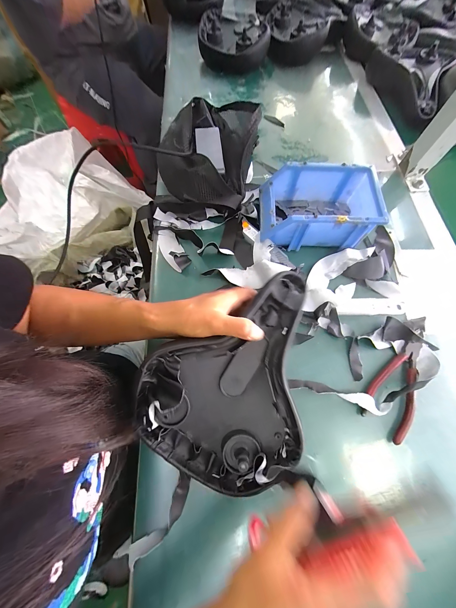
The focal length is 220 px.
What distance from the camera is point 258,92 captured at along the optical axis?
57.6 cm

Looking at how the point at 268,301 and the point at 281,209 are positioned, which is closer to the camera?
the point at 268,301

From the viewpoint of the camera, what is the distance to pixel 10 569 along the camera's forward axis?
117 mm

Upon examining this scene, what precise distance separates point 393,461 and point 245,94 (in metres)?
0.842

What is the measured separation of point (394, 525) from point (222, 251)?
350 millimetres

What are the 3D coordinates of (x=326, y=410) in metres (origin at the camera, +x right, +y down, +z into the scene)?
(0.136, 0.147, 0.301)

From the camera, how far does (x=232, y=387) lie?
0.242 meters

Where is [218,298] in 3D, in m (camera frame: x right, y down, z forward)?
(-0.011, -0.006, 0.243)

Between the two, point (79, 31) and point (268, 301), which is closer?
point (268, 301)

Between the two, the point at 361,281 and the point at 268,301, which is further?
the point at 361,281

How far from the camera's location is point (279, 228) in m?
0.338

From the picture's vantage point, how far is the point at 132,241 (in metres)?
0.802

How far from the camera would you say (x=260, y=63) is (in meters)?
0.621

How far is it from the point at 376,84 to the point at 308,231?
2.056 feet

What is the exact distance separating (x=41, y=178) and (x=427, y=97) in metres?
1.208

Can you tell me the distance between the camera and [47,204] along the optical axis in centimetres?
79.3

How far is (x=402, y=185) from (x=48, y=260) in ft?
3.388

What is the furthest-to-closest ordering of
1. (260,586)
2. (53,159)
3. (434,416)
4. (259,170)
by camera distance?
(53,159), (259,170), (434,416), (260,586)

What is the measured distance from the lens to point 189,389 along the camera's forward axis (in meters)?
0.240

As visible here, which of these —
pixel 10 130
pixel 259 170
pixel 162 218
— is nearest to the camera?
pixel 162 218

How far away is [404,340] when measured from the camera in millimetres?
322

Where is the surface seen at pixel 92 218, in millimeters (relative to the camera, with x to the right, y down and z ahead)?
(-498, -316, 805)

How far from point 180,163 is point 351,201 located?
32.0 centimetres
